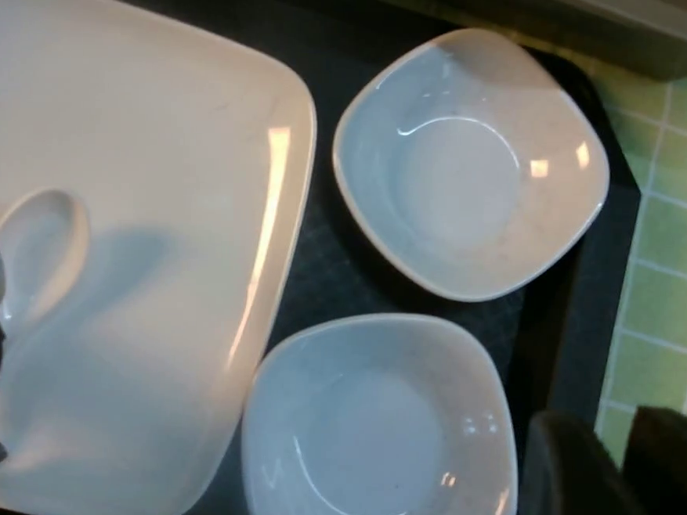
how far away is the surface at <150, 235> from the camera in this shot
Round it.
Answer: ~35 centimetres.
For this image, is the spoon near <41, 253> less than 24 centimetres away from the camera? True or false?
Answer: False.
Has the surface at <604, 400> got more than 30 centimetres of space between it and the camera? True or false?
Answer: True.
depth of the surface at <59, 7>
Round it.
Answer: ~36 centimetres.
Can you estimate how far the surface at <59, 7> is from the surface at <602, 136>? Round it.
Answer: ~28 centimetres.
